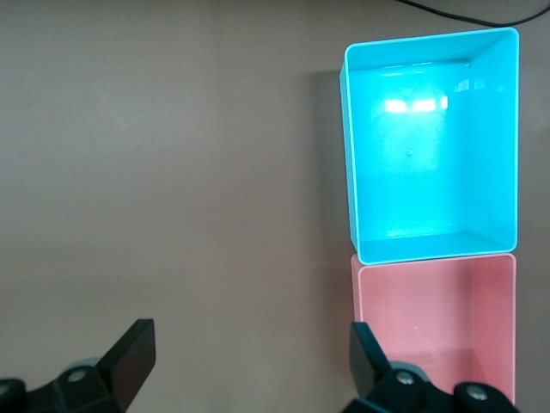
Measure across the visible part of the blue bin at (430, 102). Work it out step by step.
Actual size ≈ 32.4 cm
Edge pixels: (427, 36), (442, 257)
Size in the image = √((442 − 427)² + (257 − 36)²) = 222 px
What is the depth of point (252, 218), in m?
0.601
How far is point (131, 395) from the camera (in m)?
0.127
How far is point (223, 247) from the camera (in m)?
0.609
